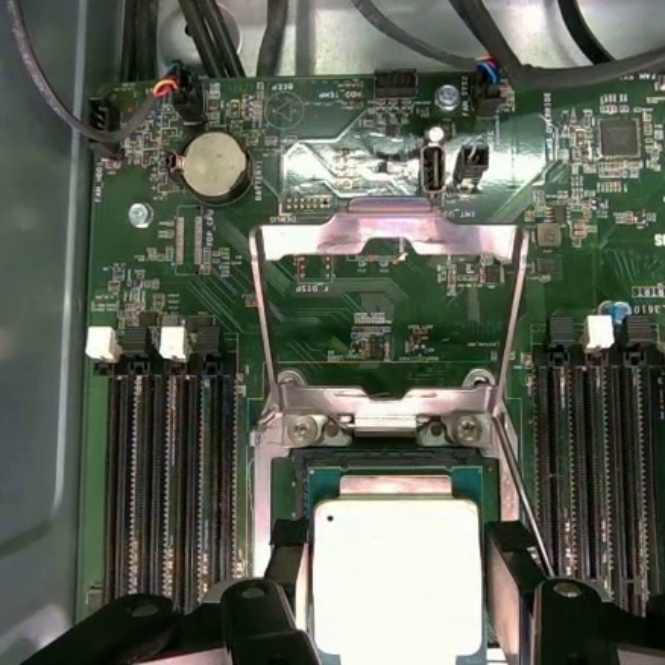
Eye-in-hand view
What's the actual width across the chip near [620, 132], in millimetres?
That'd be about 11 mm.
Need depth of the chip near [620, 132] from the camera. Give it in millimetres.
Its depth is about 181 mm.
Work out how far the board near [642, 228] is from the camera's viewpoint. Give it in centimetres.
The camera is 17.8 cm from the board near [642, 228].
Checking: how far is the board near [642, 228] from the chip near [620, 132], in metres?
They're about 0.030 m apart.
